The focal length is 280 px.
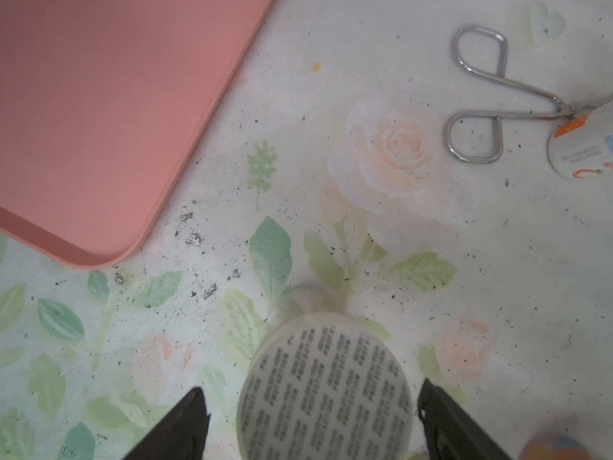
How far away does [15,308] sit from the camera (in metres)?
0.194

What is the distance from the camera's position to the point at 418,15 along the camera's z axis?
0.229m

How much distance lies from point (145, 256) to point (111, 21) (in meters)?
0.161

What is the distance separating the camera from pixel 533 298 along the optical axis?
0.215 metres

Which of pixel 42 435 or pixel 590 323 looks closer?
pixel 42 435

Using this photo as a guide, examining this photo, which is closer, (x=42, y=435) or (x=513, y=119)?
(x=42, y=435)

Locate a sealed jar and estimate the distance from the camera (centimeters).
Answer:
(326, 358), 9.2 centimeters

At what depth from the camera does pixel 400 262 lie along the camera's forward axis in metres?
0.210

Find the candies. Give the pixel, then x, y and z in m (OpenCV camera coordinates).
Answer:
(564, 453), at (0.182, 0.147, 0.185)

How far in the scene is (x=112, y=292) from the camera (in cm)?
19.8

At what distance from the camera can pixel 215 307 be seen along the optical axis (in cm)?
20.0

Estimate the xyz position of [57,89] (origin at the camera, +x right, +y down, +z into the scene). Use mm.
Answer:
(-175, -92, 207)

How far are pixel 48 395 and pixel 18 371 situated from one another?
0.080ft

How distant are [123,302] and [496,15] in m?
0.361

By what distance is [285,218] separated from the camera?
208 mm

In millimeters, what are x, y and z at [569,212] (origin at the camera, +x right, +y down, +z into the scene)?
(218, -13, 224)

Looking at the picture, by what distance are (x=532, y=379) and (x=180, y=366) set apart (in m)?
0.268

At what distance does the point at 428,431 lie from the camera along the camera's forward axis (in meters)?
0.084
